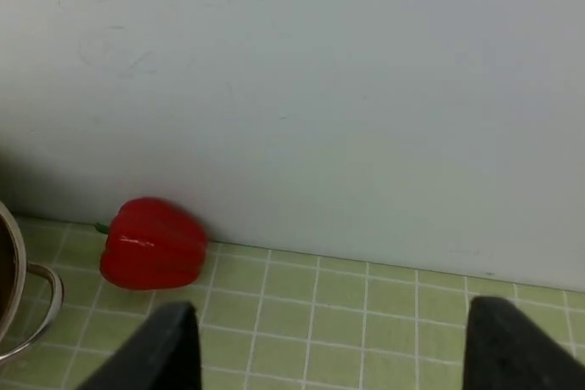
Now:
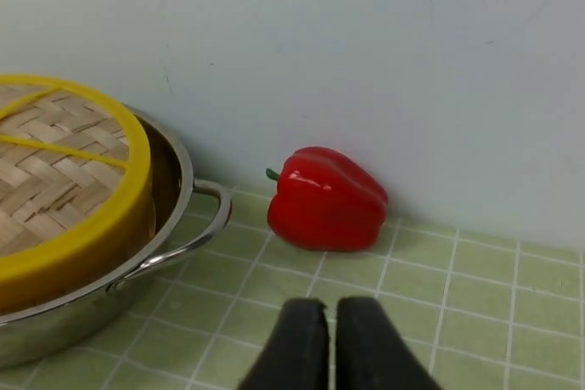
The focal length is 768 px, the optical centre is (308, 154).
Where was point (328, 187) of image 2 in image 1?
[151, 244]
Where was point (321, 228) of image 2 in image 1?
[148, 277]
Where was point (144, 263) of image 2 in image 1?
out of view
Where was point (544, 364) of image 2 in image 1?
[332, 379]
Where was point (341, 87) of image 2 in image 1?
[156, 150]
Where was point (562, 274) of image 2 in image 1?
[352, 286]
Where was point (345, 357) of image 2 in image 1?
on the gripper
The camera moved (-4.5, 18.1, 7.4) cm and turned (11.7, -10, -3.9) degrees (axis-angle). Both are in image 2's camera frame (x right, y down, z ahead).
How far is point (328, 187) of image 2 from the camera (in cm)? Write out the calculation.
In image 1: (151, 244)
Lens distortion: small
With the camera's turn undone = (151, 244) rotated by (-11.7, 10, 3.9) degrees = (272, 399)
Shift in y = 399 - 187 = 212 px
Pixels from centre = 399 - 154 = 245 px
Depth = (focal length * move down - pixels from centre * move ahead) / shift = (768 * 18.1 - 245 * 7.4) / 212 = (13900.8 - 1813) / 212 = 12087.8 / 212 = 57.0 cm
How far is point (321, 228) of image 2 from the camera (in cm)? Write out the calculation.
In image 1: (148, 277)
Lens distortion: small
With the camera's turn undone = (148, 277) rotated by (-11.7, 10, 3.9) degrees = (266, 434)
Shift in y = 434 - 228 = 206 px
Pixels from centre = 434 - 154 = 280 px
Depth = (focal length * move down - pixels from centre * move ahead) / shift = (768 * 18.1 - 280 * 7.4) / 206 = (13900.8 - 2072) / 206 = 11828.8 / 206 = 57.4 cm
